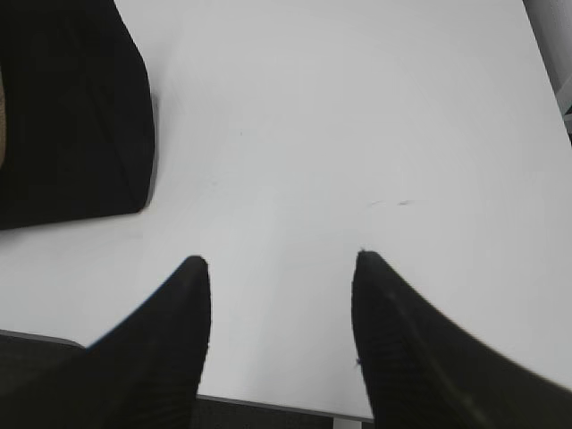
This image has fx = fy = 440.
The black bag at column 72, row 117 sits twenty-eight centimetres from the camera.
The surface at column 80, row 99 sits twenty-eight centimetres from the camera.
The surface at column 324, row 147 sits forty-two centimetres from the camera.
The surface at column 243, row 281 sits thirty-four centimetres from the camera.
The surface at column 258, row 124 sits forty-three centimetres from the camera.
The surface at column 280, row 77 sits forty-seven centimetres from the camera.
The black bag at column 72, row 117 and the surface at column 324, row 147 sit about twenty-two centimetres from each other.
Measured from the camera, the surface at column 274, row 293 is thirty-four centimetres away.
